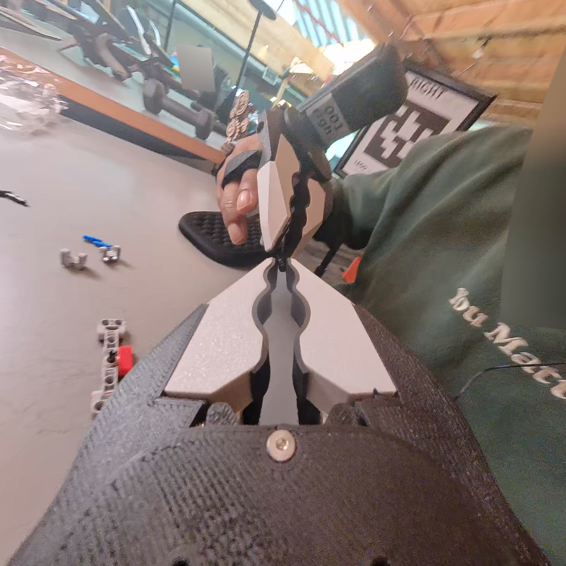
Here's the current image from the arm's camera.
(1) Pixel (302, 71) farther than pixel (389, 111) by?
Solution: Approximately 4.542 meters
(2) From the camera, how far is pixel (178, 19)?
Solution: Approximately 3.938 meters
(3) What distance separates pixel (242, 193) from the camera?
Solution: Approximately 0.174 meters
